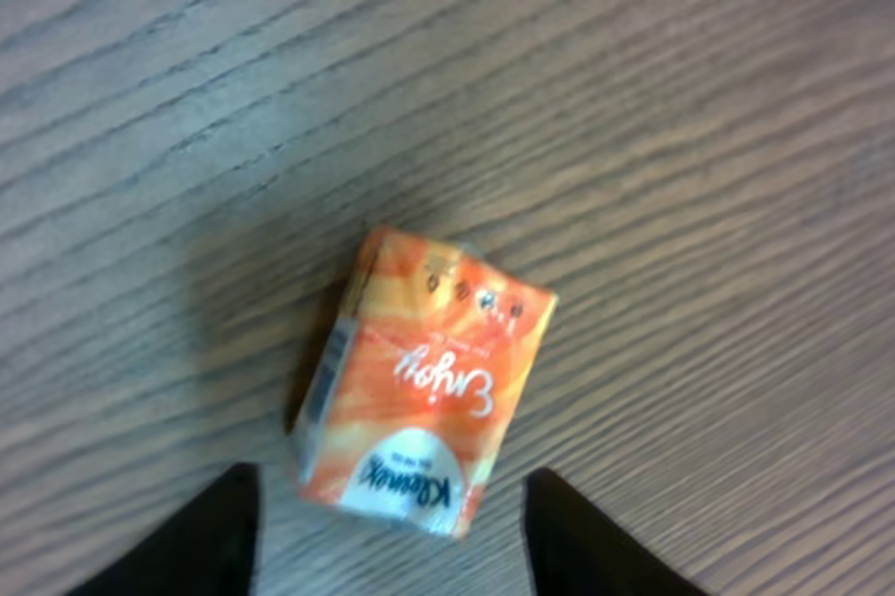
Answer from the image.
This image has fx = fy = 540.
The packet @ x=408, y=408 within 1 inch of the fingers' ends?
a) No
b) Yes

a

